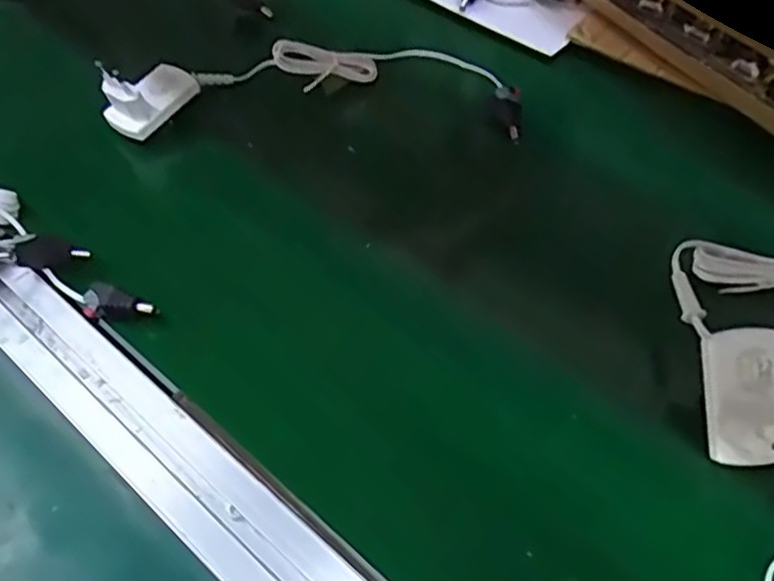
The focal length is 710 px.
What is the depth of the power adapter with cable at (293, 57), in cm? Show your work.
Edge pixels: (102, 89), (517, 89)
True span ~ 28.0 cm
Span in the image = 517 - 102 = 415 px
Distance = focal length * true span / span in the image = 710 * 28.0 / 415 = 47.9 cm
